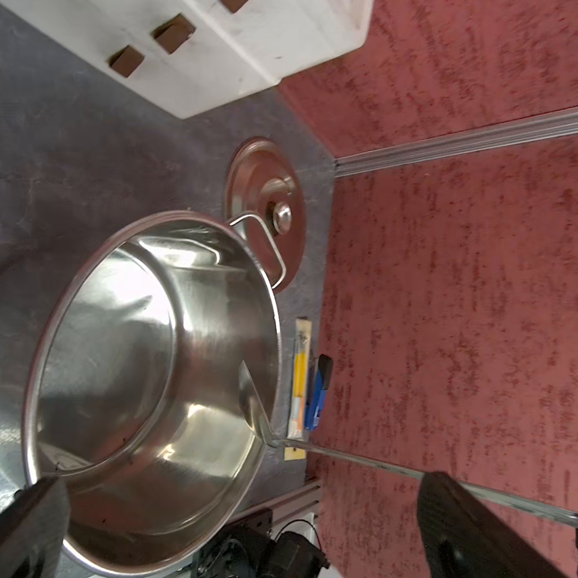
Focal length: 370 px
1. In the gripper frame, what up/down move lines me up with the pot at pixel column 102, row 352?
16.7 cm down
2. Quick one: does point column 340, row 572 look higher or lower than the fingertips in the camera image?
lower
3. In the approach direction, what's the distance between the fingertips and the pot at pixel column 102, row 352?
27.9 cm
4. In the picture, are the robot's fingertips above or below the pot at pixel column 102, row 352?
below
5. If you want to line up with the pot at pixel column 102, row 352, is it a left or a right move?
left
